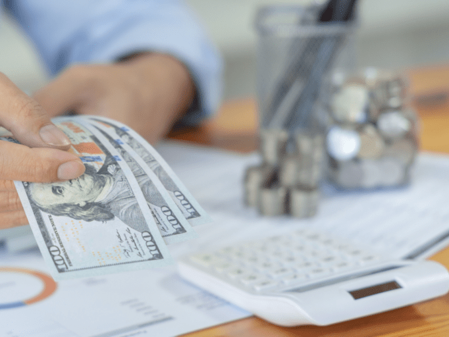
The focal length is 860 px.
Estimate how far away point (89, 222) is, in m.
0.54
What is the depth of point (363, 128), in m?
0.76
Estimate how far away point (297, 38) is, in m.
0.84
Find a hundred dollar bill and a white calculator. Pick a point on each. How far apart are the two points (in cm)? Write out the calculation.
Hundred dollar bill: pixel (93, 213), depth ~ 54.7 cm
White calculator: pixel (311, 278), depth ~ 56.4 cm
Gap in the image plane ~ 14.9 cm
Depth gap = 56.4 - 54.7 = 1.7 cm
Distance = sqrt(gap in the image plane**2 + depth gap**2) = sqrt(14.9**2 + 1.7**2) = 15.0 cm
